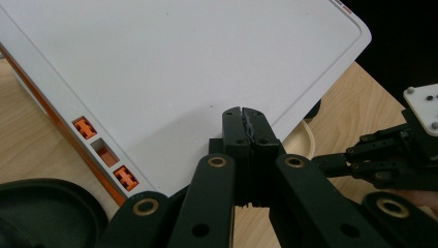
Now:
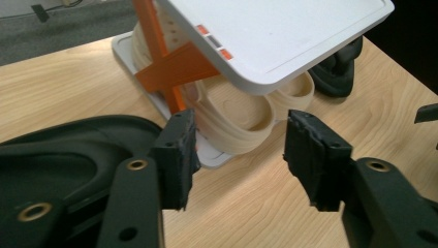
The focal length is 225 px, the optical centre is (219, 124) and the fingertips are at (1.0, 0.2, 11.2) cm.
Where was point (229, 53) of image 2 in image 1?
[132, 174]
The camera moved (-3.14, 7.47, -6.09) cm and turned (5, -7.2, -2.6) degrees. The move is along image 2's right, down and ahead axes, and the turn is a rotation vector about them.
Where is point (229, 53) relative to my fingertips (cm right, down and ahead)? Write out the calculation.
Match in image 1: (132, 174)
Lens distortion: small
With the camera's turn undone = (132, 174) rotated by (-5, 7.2, 2.6) degrees = (159, 189)
Disparity in y = 189 - 53 = 136 px
Pixels from centre = 189 - 124 = 65 px
Depth = (focal length * move down - pixels from centre * move ahead) / disparity = (225 * 7.47 - 65 * (-6.09)) / 136 = (1680.75 - (-395.85)) / 136 = 2076.6 / 136 = 15.3 cm
Right of the camera = (x - centre x) * depth / focal length = (229 - 219) * 15.3 / 225 = 0.7 cm
Down from the camera = (y - centre y) * depth / focal length = (53 - 124) * 15.3 / 225 = -4.8 cm
From the fingertips = (right, down, depth) - fingertips = (0.7, -4.8, 15.3) - (1.0, 0.2, 11.2) = (-0.3, -5.0, 4.1) cm
Between the fingers? no
